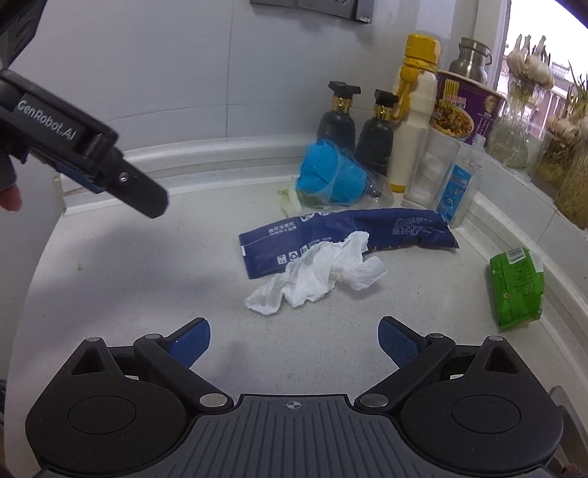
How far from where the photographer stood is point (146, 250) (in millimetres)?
247

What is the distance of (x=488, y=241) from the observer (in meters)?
0.310

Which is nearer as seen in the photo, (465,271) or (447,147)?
(465,271)

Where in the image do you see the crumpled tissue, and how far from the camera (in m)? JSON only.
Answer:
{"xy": [320, 274], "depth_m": 0.228}

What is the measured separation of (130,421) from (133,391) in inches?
0.45

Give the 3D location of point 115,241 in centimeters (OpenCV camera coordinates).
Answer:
(-19.3, -1.3, 25.2)

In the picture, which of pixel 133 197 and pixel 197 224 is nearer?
pixel 133 197

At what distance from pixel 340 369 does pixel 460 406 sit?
0.467 ft

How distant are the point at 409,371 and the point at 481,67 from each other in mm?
486

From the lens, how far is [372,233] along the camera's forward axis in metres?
0.273

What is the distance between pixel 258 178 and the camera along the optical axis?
383 millimetres

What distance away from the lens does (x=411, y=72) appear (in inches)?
10.91

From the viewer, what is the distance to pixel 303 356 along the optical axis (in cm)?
18.8

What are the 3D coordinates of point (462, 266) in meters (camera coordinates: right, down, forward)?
(0.202, 0.015, 0.287)

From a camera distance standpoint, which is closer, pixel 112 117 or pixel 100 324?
pixel 100 324

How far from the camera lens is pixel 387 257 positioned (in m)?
0.282

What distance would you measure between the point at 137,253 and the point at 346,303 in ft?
0.678

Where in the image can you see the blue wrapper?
[370, 228]

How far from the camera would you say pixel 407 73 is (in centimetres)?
28.1
